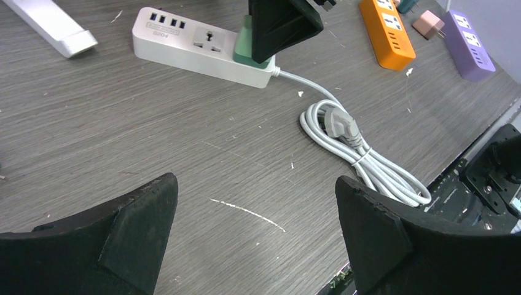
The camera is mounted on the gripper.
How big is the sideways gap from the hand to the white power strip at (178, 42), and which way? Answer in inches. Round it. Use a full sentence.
The sideways correction needed to align the end effector with the white power strip at (178, 42) is 3 in left.
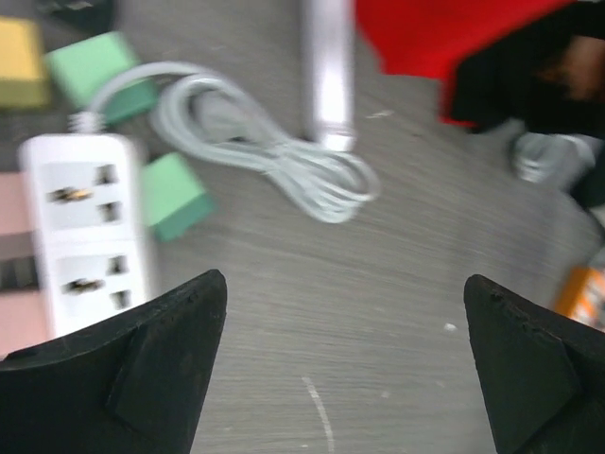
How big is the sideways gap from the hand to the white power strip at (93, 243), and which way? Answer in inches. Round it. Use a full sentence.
The sideways correction needed to align the end effector with the white power strip at (93, 243) is 5 in left.
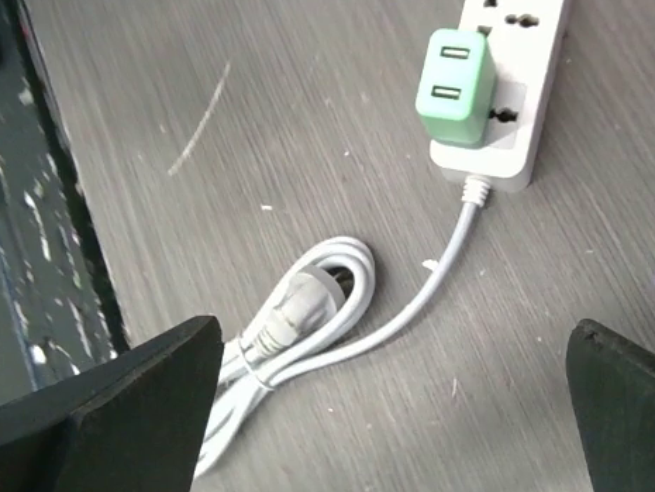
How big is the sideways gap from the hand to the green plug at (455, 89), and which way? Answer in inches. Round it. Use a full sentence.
The sideways correction needed to align the end effector with the green plug at (455, 89) is 1 in right.
